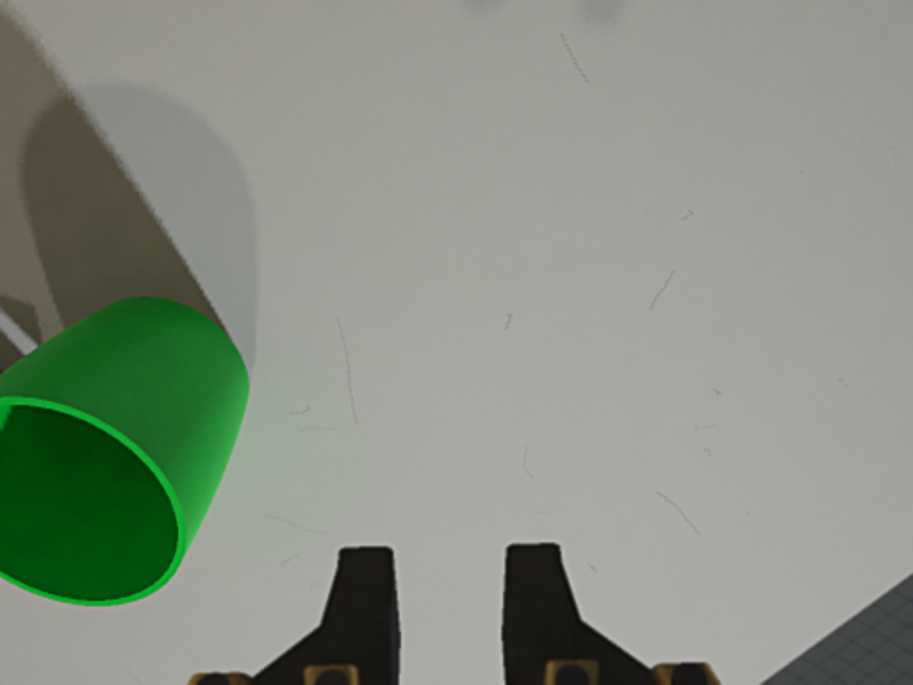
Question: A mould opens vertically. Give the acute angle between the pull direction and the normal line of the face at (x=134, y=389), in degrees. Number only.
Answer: 88

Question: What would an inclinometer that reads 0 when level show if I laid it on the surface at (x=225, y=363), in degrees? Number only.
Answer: 82

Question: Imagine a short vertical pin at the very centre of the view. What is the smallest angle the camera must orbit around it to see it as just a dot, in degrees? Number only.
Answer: 30

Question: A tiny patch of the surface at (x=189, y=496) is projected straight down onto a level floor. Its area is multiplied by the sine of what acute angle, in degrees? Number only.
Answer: 0

